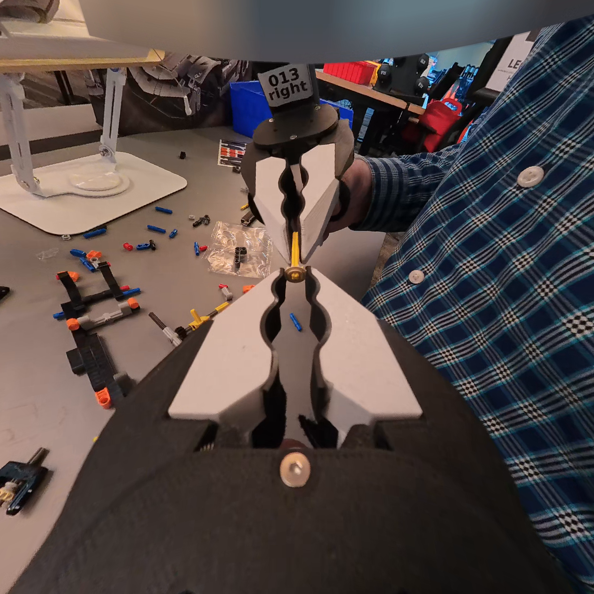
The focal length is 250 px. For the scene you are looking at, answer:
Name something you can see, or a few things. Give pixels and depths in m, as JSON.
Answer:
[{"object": "desk", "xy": [180, 282], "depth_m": 0.294}, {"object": "bag", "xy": [239, 249], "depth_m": 0.342}]

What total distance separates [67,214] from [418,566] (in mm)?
450

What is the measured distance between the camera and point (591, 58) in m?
0.141

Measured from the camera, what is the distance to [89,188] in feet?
1.174

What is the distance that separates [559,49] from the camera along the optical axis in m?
0.155

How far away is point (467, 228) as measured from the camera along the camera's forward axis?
190 millimetres

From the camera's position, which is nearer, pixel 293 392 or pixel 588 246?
pixel 588 246

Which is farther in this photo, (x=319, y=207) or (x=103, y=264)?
(x=103, y=264)

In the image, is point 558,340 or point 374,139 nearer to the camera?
point 558,340

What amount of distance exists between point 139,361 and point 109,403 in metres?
0.040

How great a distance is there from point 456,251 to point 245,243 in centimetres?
26.2

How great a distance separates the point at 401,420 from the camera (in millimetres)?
62

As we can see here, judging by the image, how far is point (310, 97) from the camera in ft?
0.703

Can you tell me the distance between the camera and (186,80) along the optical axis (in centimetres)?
55.5

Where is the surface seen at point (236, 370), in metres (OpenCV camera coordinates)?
(-0.018, 0.022, 0.074)

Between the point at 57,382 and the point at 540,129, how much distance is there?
39.0 cm

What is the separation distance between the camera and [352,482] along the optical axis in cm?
4.7

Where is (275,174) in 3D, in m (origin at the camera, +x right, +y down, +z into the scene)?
(-0.016, -0.091, 0.185)
